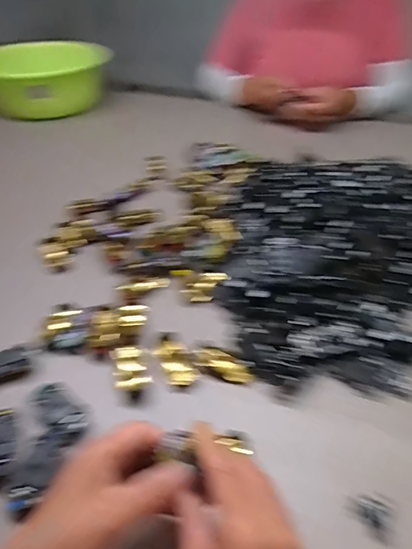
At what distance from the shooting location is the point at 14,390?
422 mm

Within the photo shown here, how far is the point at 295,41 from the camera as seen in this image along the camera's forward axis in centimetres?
106.3

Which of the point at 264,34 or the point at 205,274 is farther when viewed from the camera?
the point at 264,34

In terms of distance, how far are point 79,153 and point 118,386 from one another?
3.203 ft

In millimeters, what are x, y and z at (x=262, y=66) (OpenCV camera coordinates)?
(150, -553, 1078)

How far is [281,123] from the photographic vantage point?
955 mm

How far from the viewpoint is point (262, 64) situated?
107.6cm

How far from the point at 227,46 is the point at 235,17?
0.067 metres

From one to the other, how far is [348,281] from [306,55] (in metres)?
0.841

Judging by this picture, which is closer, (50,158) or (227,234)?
(227,234)

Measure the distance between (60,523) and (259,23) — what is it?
1.134 meters

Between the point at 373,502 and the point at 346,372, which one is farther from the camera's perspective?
the point at 346,372

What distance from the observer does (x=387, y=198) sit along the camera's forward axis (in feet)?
2.000

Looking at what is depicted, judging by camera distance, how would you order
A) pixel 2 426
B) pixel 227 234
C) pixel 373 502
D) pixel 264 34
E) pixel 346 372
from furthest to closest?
pixel 264 34, pixel 227 234, pixel 346 372, pixel 2 426, pixel 373 502

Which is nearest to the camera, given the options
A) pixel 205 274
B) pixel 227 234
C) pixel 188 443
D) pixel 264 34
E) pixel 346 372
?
pixel 188 443

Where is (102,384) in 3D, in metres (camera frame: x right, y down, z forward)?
(-0.110, 0.118, 0.423)

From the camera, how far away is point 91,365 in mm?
446

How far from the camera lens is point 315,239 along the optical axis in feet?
1.689

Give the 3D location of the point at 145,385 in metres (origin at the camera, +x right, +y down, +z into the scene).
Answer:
(-0.063, 0.116, 0.411)

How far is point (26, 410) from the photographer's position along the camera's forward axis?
15.35 inches

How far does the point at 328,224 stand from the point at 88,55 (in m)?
0.915

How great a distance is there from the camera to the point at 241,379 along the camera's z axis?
42.9 cm

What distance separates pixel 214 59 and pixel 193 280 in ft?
2.604
